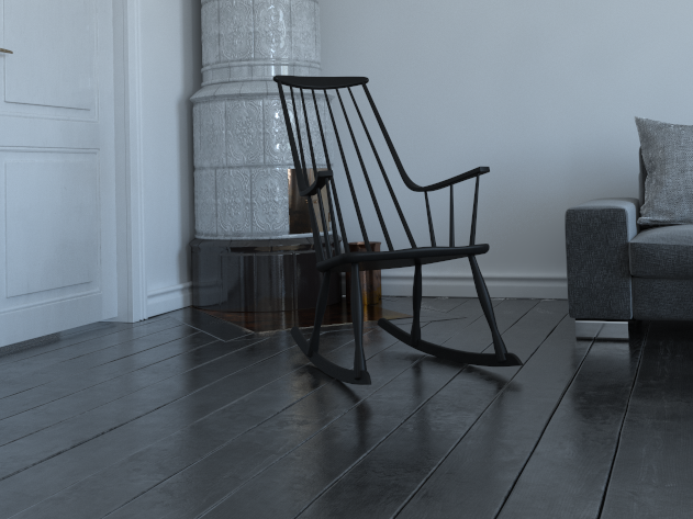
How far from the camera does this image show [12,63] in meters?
3.62

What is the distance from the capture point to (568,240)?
360cm

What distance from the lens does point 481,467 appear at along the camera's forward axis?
2122 mm

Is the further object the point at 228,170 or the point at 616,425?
the point at 228,170

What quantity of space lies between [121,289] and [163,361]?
1.04 m

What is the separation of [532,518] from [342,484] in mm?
403

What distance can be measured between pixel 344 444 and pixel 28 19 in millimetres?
2308

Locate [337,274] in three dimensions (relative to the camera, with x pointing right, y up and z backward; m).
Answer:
(-0.04, -0.07, -4.81)

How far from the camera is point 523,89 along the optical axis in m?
4.74

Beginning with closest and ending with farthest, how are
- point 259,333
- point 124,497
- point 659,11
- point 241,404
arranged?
point 124,497, point 241,404, point 259,333, point 659,11

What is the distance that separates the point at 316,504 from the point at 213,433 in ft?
1.95

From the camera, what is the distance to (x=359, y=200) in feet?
16.7

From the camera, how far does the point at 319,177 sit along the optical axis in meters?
2.90

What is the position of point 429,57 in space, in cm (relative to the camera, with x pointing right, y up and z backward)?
(43, 103, -488)

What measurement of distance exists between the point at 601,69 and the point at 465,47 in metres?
0.68

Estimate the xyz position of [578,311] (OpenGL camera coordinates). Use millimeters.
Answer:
(845, -182, -3613)

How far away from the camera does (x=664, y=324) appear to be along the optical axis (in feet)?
12.9

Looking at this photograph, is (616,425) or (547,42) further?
(547,42)

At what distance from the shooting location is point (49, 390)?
118 inches

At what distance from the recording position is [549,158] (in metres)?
4.73

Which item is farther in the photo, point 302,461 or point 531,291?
point 531,291

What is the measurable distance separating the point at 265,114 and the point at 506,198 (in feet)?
4.17

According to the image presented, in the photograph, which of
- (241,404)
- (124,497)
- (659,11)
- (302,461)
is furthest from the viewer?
(659,11)
